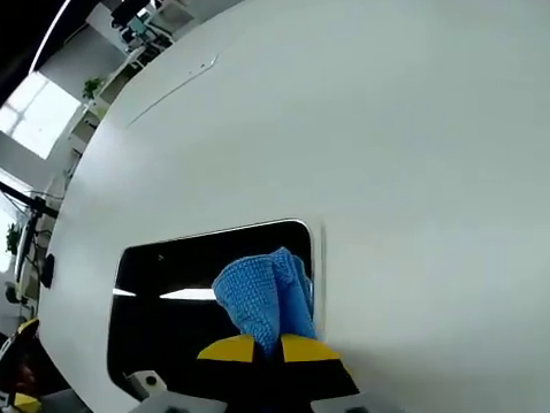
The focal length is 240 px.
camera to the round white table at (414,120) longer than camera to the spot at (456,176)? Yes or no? yes
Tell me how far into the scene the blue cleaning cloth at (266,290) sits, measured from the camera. roughly 10.0 cm
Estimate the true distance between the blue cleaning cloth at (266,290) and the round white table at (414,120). roughly 15.9 cm
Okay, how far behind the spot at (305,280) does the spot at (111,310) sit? roughly 9.1 cm
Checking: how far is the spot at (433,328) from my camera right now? roughly 9.4 cm
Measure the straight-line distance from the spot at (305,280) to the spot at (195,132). roughly 23.7 cm
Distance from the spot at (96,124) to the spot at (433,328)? roughly 506.3 cm
